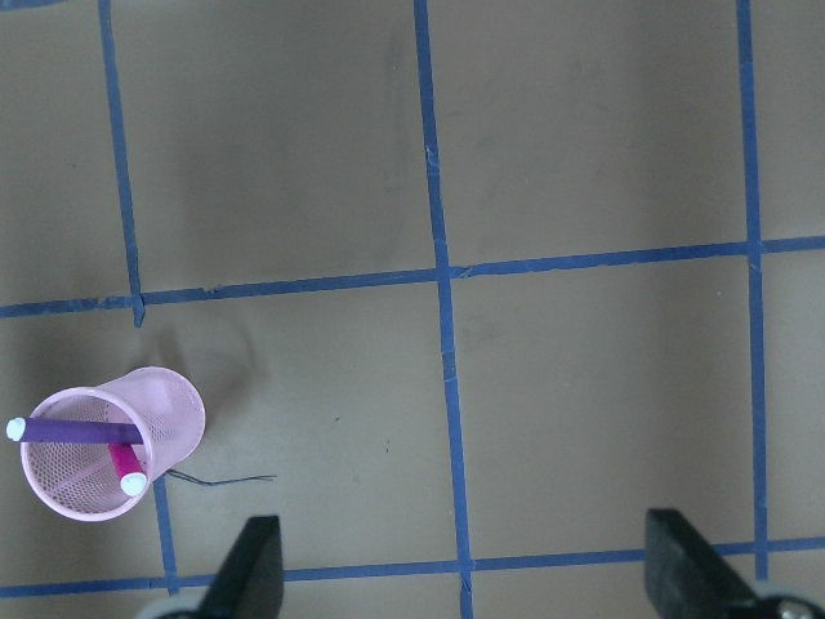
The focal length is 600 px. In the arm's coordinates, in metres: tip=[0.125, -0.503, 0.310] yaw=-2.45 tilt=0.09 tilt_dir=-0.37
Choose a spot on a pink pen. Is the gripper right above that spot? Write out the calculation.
Pink pen: at (126, 467)
Where the gripper would land: (449, 369)
Offset right in the picture ≈ -0.213 m
Offset up in the picture ≈ -0.049 m
Picture right, in the arm's axes = (cos(yaw), sin(yaw)) = (cos(-2.45), sin(-2.45)) = (-0.770, -0.638)
Picture up, in the arm's axes = (-sin(yaw), cos(yaw)) = (0.638, -0.770)
Move = offset right × picture right + offset up × picture up = -0.213 × (-0.770, -0.638) + (-0.049) × (0.638, -0.770) = (0.133, 0.174) m
New position = tip + move = (0.125, -0.503) + (0.133, 0.174) = (0.258, -0.329) m
Length of the move = √(0.133² + 0.174²) = 0.219 m
Lined up (within 0.02 m)? 0.219 ≥ 0.02, so no
